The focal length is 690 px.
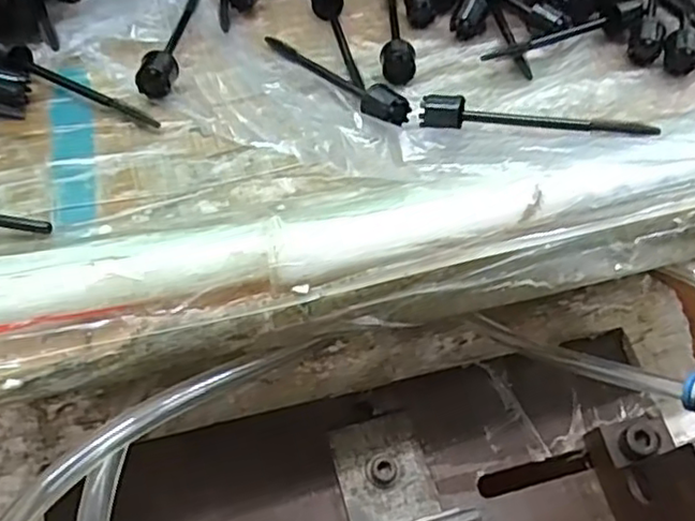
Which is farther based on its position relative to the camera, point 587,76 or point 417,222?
point 587,76

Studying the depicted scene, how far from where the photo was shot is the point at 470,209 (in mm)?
221

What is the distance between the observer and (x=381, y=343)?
0.31m

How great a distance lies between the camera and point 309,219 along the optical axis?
21.2cm

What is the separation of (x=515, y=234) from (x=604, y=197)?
0.120 feet

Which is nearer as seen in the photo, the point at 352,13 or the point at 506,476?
the point at 506,476

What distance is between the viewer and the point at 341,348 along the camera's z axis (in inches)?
11.99

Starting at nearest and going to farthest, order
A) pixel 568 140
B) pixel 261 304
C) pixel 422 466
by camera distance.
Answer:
pixel 261 304 → pixel 568 140 → pixel 422 466

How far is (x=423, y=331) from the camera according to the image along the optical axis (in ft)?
1.03

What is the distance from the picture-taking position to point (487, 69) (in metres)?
0.31

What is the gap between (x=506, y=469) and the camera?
275 mm

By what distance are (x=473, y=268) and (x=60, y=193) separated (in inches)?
5.82

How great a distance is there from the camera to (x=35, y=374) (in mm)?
194

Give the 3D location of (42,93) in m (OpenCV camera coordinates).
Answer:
(-0.127, -0.069, 0.287)

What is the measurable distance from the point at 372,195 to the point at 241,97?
0.09 meters

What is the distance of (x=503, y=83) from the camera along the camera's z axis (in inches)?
11.71

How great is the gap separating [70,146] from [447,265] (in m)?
0.15

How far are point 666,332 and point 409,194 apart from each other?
0.585 ft

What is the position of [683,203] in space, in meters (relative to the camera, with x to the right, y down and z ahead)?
(0.118, -0.020, 0.240)

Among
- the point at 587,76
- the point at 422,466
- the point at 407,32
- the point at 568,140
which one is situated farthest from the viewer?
the point at 407,32

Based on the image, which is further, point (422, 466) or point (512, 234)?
point (422, 466)

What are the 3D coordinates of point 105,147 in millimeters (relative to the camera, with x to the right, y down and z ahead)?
(-93, -43, 264)

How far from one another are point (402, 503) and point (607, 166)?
0.14m
